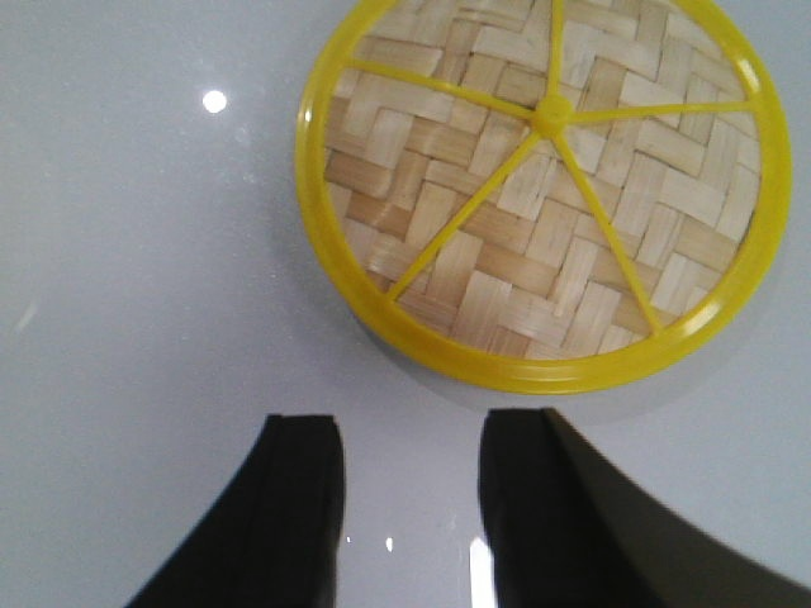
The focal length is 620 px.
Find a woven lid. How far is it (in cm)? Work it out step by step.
Location: (545, 183)
Edge pixels: (300, 196), (787, 196)
Size in the image = 787 - 300 = 487 px
Physical size ≈ 21.2 cm
Distance = focal length · physical size / size in the image = 620 · 21.2 / 487 = 27.0 cm
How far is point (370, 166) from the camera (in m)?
0.271
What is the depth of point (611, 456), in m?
0.272
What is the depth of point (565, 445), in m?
0.097
